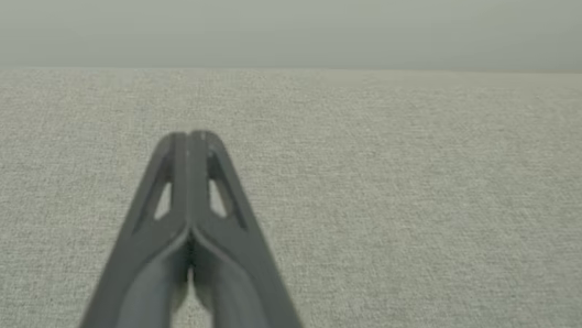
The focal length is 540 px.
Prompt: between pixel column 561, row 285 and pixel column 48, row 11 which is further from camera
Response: pixel column 48, row 11

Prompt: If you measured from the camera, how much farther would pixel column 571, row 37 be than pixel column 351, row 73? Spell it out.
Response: twenty-seven centimetres

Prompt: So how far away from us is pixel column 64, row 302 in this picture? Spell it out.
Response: twenty-five centimetres

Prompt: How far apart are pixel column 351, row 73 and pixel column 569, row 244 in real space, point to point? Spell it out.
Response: twenty-two centimetres

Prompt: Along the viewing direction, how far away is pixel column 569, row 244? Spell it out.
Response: thirty-four centimetres

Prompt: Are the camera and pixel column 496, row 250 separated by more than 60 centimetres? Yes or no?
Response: no

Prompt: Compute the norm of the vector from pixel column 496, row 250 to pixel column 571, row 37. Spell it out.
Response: fifty-four centimetres

